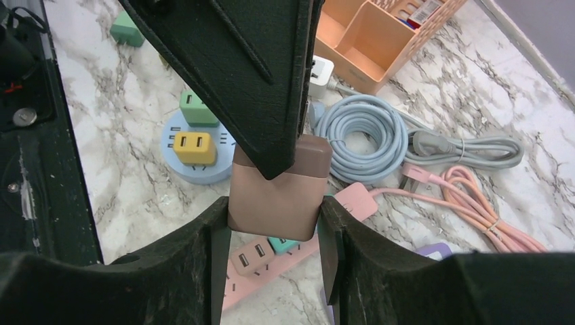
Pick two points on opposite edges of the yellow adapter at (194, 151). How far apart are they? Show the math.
Actual size ≈ 3.9 cm
Opposite edges: (194, 132), (194, 164)
Size in pixels = 164 - 132 = 32 px
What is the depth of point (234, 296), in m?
0.32
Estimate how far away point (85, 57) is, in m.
0.45
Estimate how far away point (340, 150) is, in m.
0.37
